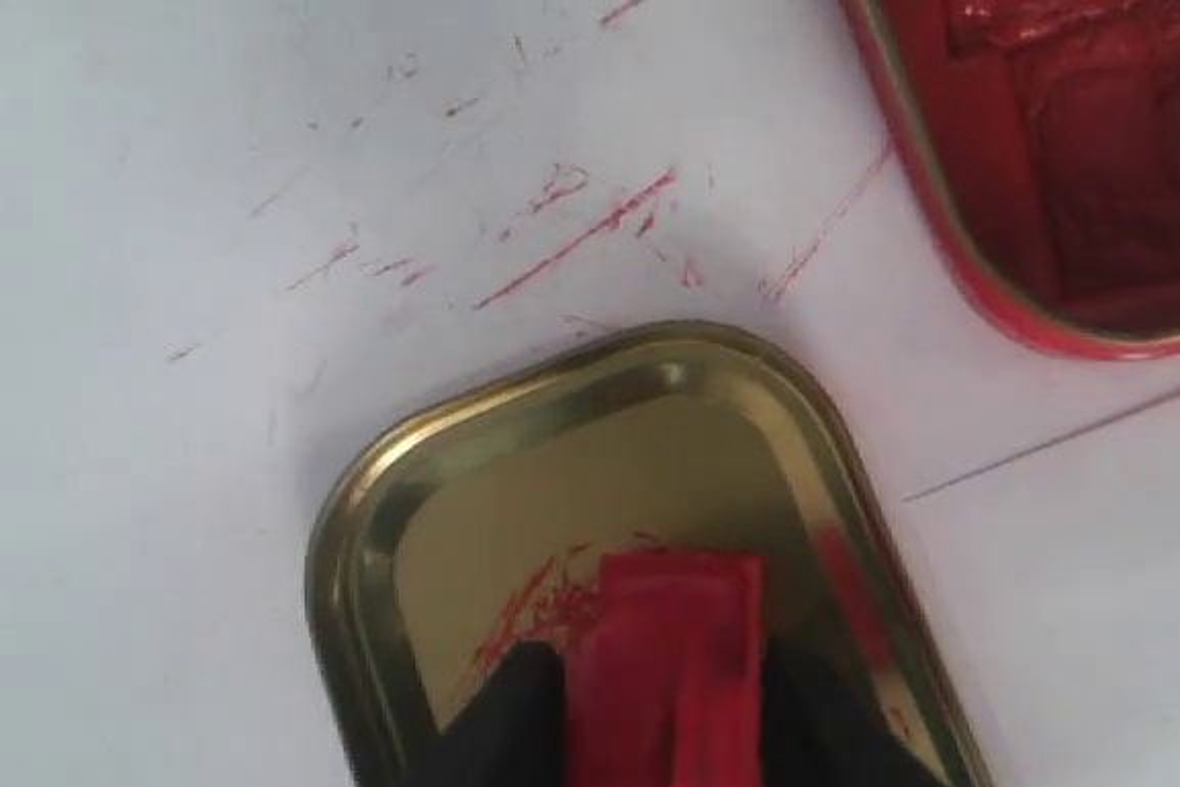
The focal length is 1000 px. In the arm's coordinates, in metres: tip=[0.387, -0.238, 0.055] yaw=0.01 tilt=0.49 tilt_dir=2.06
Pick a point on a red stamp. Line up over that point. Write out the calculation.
Red stamp: pixel (667, 716)
Going straight down, the gripper lands at: (665, 712)
Gap right in the picture ≈ 0.003 m
Gap up in the picture ≈ 0.002 m
Picture right, in the arm's axes = (cos(yaw), sin(yaw)) = (cos(0.01), sin(0.01)) = (1.000, 0.010)
Picture up, in the arm's axes = (-sin(yaw), cos(yaw)) = (-0.010, 1.000)
Move = gap right × picture right + gap up × picture up = 0.003 × (1.000, 0.010) + 0.002 × (-0.010, 1.000) = (0.003, 0.002) m
New position = tip + move = (0.387, -0.238) + (0.003, 0.002) = (0.390, -0.236) m
Length of the move = √(0.003² + 0.002²) = 0.004 m
Lined up to begin with (within 0.02 m)? 0.004 < 0.02, so yes
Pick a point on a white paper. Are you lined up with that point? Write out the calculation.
White paper: pixel (1168, 616)
Going straight down, the gripper lands at: (665, 712)
Gap right in the picture ≈ 0.065 m
Gap up in the picture ≈ 0.009 m
Picture right, in the arm's axes = (cos(yaw), sin(yaw)) = (cos(0.01), sin(0.01)) = (1.000, 0.010)
Picture up, in the arm's axes = (-sin(yaw), cos(yaw)) = (-0.010, 1.000)
Move = gap right × picture right + gap up × picture up = 0.065 × (1.000, 0.010) + 0.009 × (-0.010, 1.000) = (0.065, 0.010) m
New position = tip + move = (0.387, -0.238) + (0.065, 0.010) = (0.452, -0.228) m
Length of the move = √(0.065² + 0.010²) = 0.066 m
Lined up (within 0.02 m)? 0.066 ≥ 0.02, so no
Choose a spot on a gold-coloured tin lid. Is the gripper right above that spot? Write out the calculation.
Gold-coloured tin lid: pixel (336, 595)
Going straight down, the gripper lands at: (665, 712)
Gap right in the picture ≈ -0.059 m
Gap up in the picture ≈ 0.011 m
Picture right, in the arm's axes = (cos(yaw), sin(yaw)) = (cos(0.01), sin(0.01)) = (1.000, 0.010)
Picture up, in the arm's axes = (-sin(yaw), cos(yaw)) = (-0.010, 1.000)
Move = gap right × picture right + gap up × picture up = -0.059 × (1.000, 0.010) + 0.011 × (-0.010, 1.000) = (-0.059, 0.010) m
New position = tip + move = (0.387, -0.238) + (-0.059, 0.010) = (0.328, -0.228) m
Length of the move = √((-0.059)² + 0.010²) = 0.060 m
Lined up (within 0.02 m)? 0.060 ≥ 0.02, so no
